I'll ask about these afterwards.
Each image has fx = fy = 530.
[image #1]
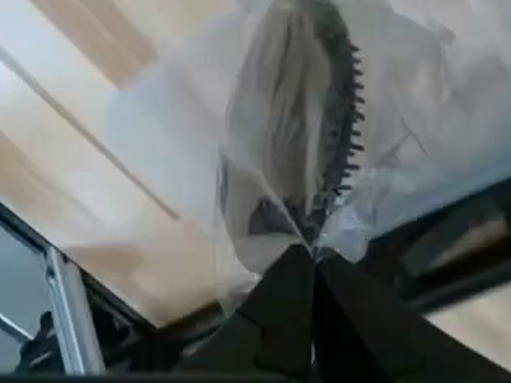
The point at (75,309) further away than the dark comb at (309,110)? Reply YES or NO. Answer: YES
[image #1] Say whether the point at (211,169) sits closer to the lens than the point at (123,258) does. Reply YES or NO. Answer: YES
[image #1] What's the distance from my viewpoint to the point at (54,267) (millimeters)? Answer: 396 millimeters
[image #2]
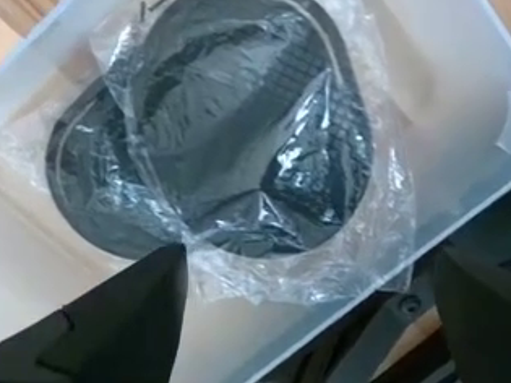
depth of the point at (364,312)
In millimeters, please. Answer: 231 millimeters
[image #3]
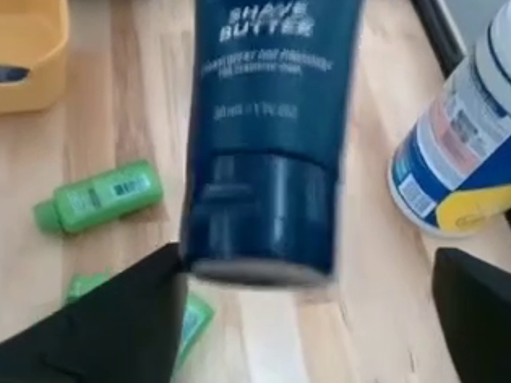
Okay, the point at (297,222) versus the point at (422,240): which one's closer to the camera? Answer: the point at (297,222)
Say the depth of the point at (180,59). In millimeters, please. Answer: 533 millimeters
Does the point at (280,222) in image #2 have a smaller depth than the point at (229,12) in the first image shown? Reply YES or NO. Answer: YES
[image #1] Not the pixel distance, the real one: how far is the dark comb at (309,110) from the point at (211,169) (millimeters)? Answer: 210 millimeters
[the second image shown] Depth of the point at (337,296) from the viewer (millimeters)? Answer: 178 millimeters
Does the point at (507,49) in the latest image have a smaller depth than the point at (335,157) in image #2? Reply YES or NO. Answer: NO
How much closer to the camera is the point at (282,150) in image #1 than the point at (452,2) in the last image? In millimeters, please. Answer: 2076 millimeters
